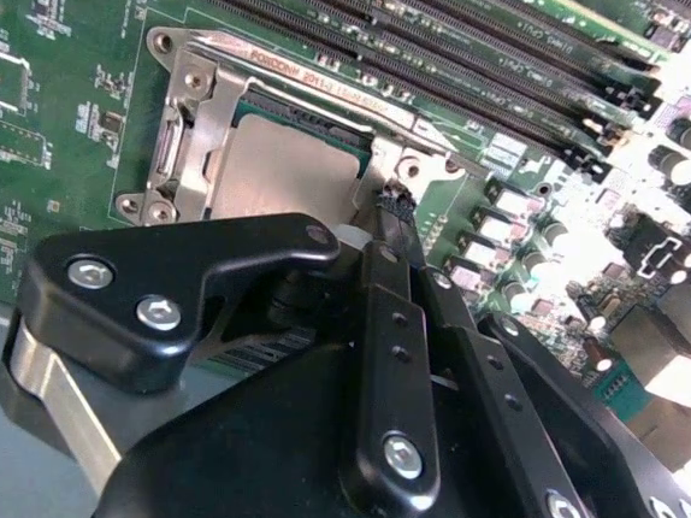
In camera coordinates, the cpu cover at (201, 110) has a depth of 138 millimetres.
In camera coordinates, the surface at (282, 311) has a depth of 108 millimetres.
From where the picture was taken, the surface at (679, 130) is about 143 millimetres away.
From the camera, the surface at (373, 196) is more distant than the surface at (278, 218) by 37 millimetres.
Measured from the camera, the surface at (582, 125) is 139 millimetres away.
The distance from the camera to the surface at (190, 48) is 133 millimetres.
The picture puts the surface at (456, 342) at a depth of 98 millimetres.
